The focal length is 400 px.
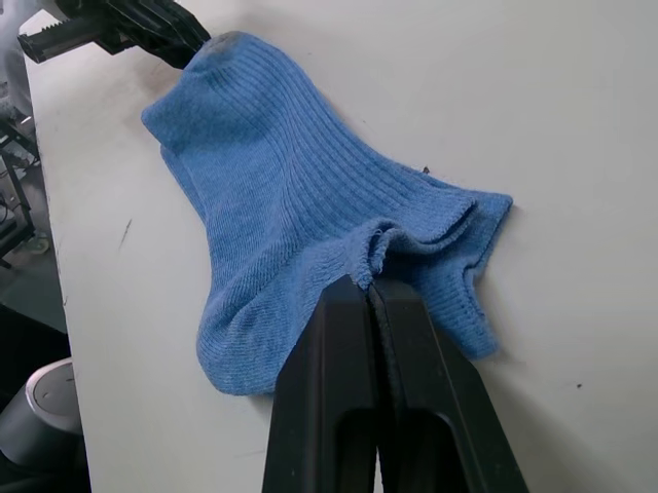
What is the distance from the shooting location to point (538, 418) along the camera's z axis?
99mm

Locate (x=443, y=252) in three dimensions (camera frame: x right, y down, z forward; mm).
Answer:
(33, 2, 115)

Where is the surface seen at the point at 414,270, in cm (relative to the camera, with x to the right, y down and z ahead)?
(2.4, 0.7, 11.3)

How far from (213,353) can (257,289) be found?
0.98 inches

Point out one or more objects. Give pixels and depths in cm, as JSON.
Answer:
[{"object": "cuff", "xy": [431, 231], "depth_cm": 11.4}]

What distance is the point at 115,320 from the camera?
17.7 centimetres

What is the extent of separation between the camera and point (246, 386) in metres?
0.122

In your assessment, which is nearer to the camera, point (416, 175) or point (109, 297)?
point (416, 175)

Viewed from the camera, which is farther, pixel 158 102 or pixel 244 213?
pixel 158 102

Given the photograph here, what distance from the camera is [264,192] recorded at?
16.8 centimetres

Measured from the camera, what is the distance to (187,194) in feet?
0.657

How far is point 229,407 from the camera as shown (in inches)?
5.15

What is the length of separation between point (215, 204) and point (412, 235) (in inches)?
3.80

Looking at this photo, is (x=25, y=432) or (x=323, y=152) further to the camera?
(x=25, y=432)

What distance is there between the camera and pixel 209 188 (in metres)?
0.186

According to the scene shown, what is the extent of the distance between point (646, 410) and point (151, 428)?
14.7 cm

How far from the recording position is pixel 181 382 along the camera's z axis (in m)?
0.145

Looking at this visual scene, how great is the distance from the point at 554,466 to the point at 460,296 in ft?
0.147
